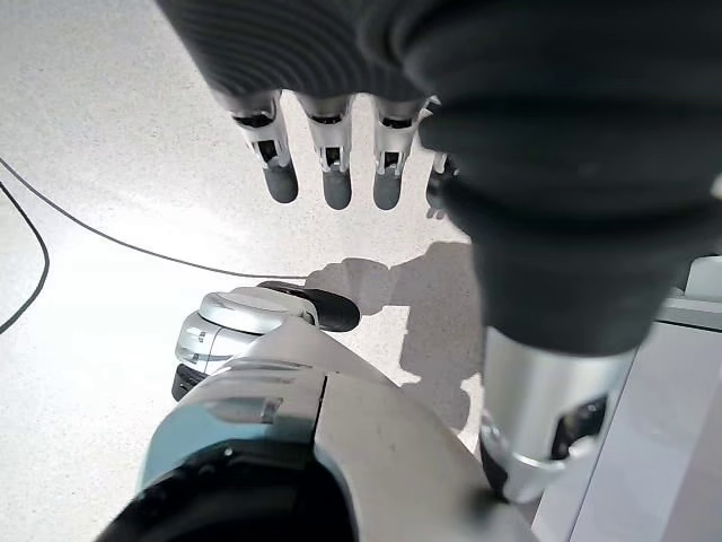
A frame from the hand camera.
Along the camera's viewing axis, point [322, 235] is 65.4 cm out.
Measured from the camera, the closer of point [674, 433] and point [172, 307] is point [674, 433].
For point [205, 178] versus point [694, 373], closer to the camera is point [694, 373].
The camera is separated from point [160, 392] by 61.2 cm.
The direct distance between point [674, 433] and point [322, 235] works out to 60.4 cm.
In camera coordinates, point [350, 265] has a depth of 66.8 cm.
A string stretched from point [205, 178] to point [350, 265] would measure 29.3 cm.
